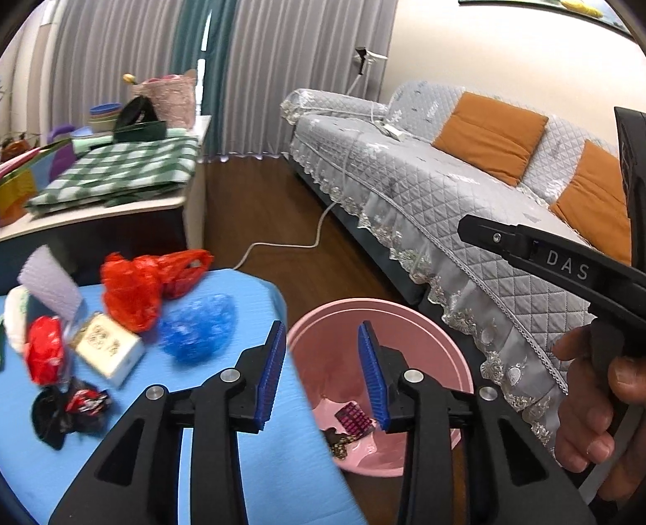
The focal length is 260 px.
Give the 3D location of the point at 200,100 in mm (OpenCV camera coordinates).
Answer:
(-944, -1245, 1515)

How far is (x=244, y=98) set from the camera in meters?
1.639

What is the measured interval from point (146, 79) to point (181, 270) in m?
2.012

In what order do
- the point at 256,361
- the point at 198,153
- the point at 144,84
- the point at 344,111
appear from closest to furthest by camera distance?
the point at 256,361 < the point at 198,153 < the point at 144,84 < the point at 344,111

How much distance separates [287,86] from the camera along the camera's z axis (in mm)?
1687

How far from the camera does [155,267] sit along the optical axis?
0.744 ft

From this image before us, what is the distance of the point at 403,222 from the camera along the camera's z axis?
67.1cm

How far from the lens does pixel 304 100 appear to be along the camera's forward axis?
53.40 inches

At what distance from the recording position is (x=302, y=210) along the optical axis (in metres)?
1.206

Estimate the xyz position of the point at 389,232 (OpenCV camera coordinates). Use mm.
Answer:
(197, -90, 736)

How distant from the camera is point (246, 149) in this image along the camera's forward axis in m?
1.918

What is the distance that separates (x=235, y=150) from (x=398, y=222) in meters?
1.729

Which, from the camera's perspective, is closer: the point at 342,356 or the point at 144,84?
the point at 342,356

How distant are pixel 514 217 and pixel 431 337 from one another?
319 mm

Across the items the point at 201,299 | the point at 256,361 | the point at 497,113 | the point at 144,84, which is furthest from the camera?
the point at 497,113

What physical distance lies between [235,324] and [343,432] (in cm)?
35.9

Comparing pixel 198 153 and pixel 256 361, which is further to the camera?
pixel 198 153

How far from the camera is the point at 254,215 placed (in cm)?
109.9

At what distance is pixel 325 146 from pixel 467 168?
2.013 feet

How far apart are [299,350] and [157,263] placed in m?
0.204

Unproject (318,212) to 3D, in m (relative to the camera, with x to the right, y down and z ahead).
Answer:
(-0.021, -0.241, 1.212)

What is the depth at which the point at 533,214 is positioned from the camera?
1.646ft

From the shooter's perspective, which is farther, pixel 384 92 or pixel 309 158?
pixel 384 92
